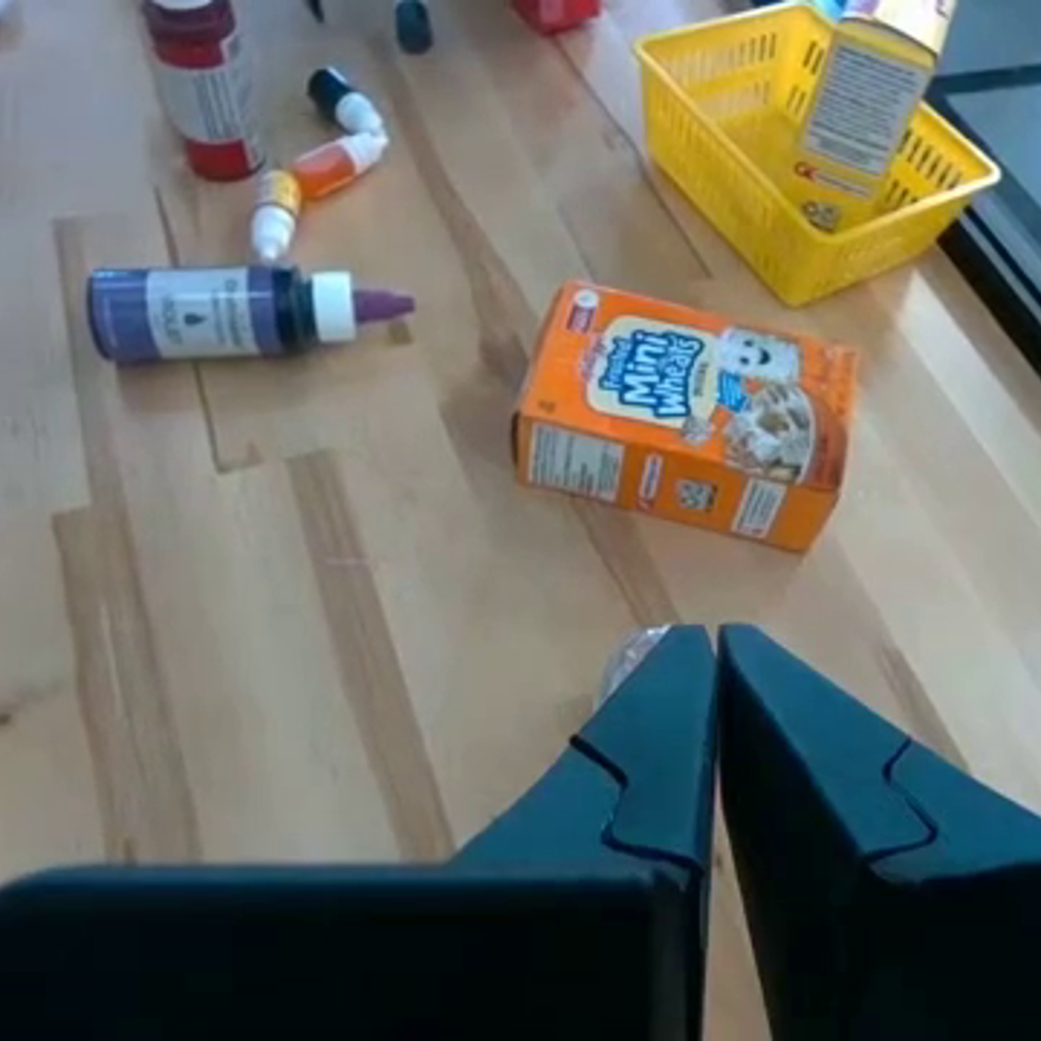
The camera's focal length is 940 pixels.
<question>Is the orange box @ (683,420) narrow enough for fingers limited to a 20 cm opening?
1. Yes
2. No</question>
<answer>1</answer>
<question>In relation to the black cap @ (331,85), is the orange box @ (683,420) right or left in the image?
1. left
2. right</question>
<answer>2</answer>
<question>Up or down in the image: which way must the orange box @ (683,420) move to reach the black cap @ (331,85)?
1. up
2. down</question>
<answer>1</answer>
